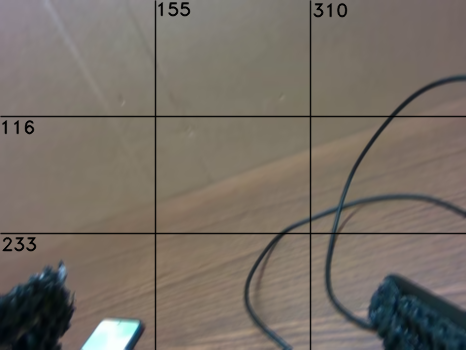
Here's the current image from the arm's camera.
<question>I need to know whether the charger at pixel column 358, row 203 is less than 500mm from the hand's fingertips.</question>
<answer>yes</answer>
